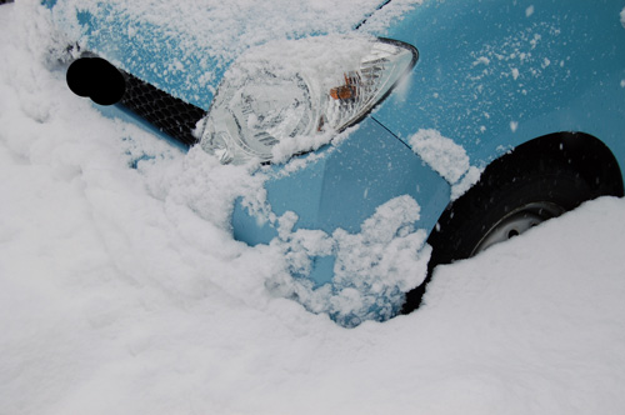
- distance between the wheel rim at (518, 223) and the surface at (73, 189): 1.15 m
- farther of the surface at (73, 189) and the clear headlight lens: The surface at (73, 189)
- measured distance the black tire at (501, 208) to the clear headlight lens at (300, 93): 0.58 m
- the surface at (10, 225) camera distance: 1.39 m
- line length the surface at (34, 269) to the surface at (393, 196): 0.79 m
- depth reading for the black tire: 1.41 m
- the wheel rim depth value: 1.55 m
